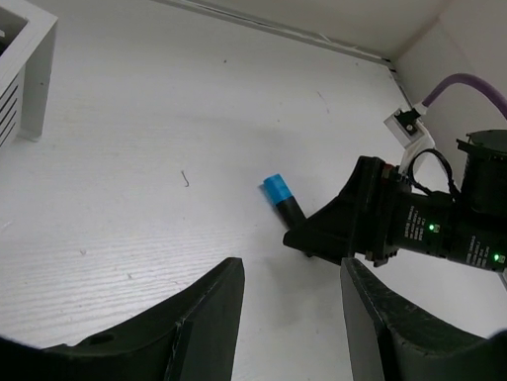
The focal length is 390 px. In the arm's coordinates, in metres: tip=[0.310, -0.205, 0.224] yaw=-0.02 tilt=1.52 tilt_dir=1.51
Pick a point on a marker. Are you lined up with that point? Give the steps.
Marker: pixel (280, 195)
Where the gripper would land if lowered straight down: (143, 378)
Error right in the image ≈ 0.099 m
Error up in the image ≈ 0.209 m
Image right, in the arm's axes = (cos(yaw), sin(yaw)) = (cos(-0.02), sin(-0.02)) = (1.000, -0.020)
Image up, in the arm's axes = (-sin(yaw), cos(yaw)) = (0.020, 1.000)
Move = error right · image right + error up · image up = 0.099 · (1.000, -0.020) + 0.209 · (0.020, 1.000) = (0.103, 0.207) m
New position = tip + move = (0.310, -0.205) + (0.103, 0.207) = (0.413, 0.002) m
Length of the move = √(0.103² + 0.207²) = 0.231 m
Lined up (within 0.02 m)? 0.231 ≥ 0.02, so no
